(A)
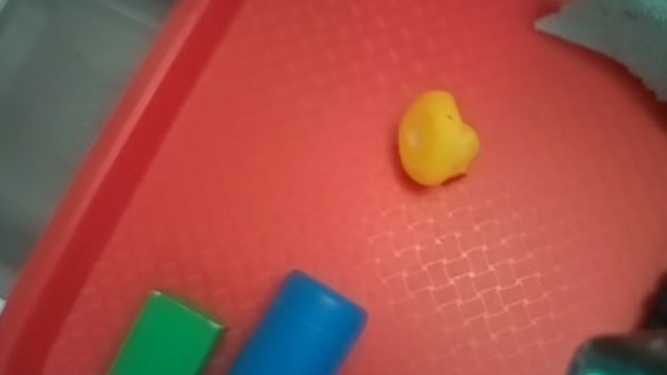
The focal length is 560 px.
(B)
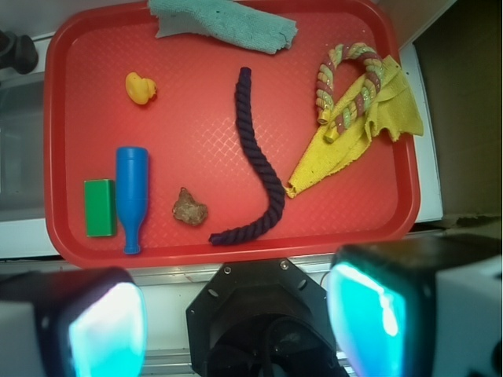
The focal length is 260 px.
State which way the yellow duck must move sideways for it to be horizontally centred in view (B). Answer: right
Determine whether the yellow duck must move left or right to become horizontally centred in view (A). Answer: left
